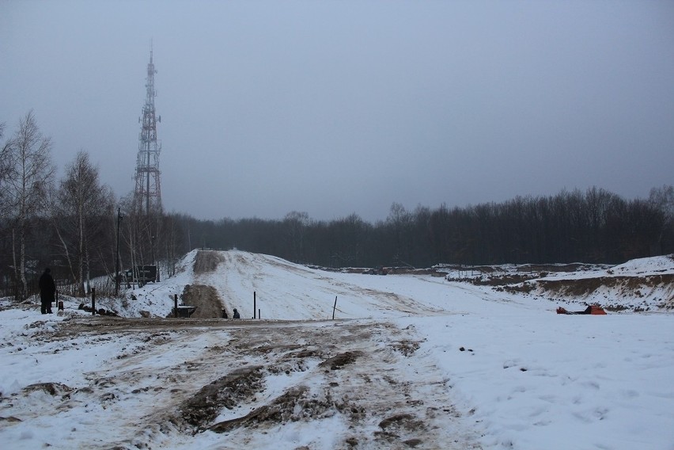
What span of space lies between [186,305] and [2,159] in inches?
590

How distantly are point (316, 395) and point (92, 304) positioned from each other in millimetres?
16190

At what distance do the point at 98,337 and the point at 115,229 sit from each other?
1276 inches

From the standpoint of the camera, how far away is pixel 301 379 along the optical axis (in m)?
7.79

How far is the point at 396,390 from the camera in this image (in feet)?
23.1

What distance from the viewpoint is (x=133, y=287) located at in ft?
111

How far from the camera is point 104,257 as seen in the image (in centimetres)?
4603

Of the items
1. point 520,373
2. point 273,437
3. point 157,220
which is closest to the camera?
point 273,437

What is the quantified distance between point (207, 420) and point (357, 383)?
8.70ft

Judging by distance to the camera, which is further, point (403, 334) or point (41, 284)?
point (41, 284)

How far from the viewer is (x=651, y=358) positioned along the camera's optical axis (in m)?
6.43

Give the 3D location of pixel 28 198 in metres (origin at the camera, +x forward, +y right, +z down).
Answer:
(27.12, -19.29, -1.66)

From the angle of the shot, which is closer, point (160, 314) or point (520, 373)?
point (520, 373)

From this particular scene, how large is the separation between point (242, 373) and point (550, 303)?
3688 cm

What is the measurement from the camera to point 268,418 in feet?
19.2

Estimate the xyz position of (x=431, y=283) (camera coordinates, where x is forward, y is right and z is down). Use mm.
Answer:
(54969, 11964, 7359)

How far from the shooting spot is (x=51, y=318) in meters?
15.4

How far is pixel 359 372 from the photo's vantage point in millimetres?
8250

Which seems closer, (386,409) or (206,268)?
(386,409)

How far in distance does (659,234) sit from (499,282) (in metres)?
42.7

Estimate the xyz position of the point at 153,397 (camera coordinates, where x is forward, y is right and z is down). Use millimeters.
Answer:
(6789, -2863, 2689)

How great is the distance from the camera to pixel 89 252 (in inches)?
1437

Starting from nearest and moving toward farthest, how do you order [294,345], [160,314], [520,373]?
[520,373], [294,345], [160,314]
